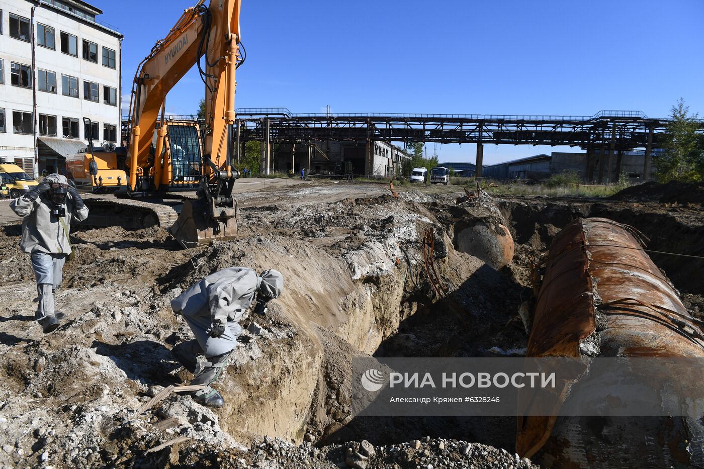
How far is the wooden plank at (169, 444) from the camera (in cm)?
338.9
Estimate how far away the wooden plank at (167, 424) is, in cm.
368.9
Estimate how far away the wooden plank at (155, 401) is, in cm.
396.5
